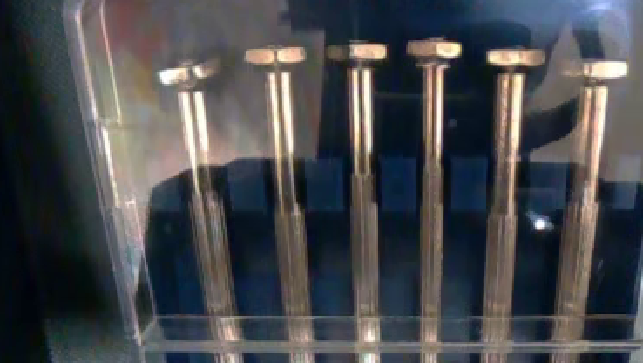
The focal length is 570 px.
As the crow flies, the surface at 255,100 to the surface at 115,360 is 8 cm.
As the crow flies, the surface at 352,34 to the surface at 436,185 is 2 cm.
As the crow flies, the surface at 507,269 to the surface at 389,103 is 3 cm.
